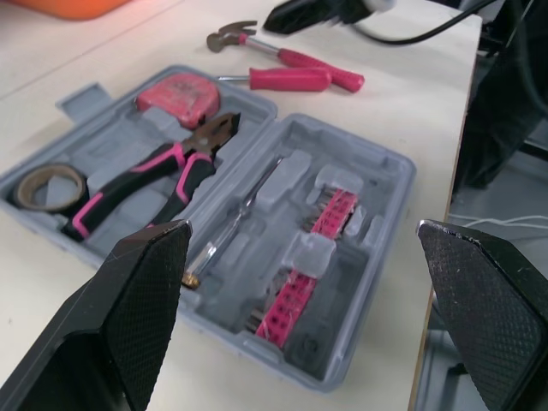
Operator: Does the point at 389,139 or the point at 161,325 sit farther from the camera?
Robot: the point at 389,139
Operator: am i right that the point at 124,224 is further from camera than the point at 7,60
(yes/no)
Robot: no
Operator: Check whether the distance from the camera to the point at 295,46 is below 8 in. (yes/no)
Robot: no
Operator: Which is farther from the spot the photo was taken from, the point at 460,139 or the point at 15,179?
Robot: the point at 460,139
